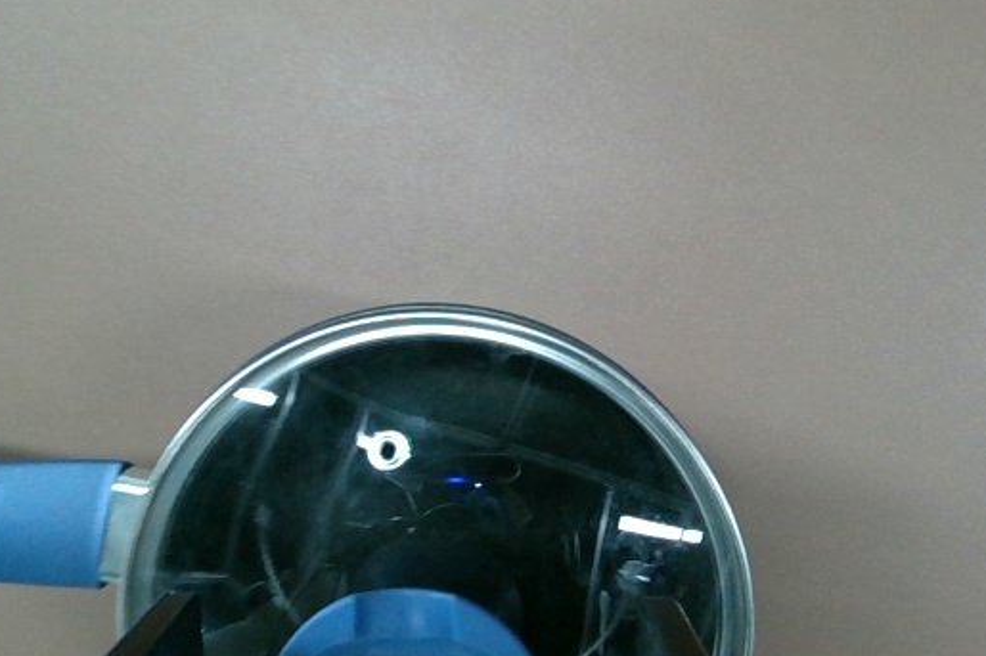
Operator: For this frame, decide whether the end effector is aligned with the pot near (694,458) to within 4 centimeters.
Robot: nope
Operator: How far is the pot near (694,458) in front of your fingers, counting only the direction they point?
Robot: 3.1 centimeters
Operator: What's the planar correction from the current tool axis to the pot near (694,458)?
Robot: right: 6.9 centimeters and up: 2.7 centimeters
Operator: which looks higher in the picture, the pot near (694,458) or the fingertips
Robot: the pot near (694,458)
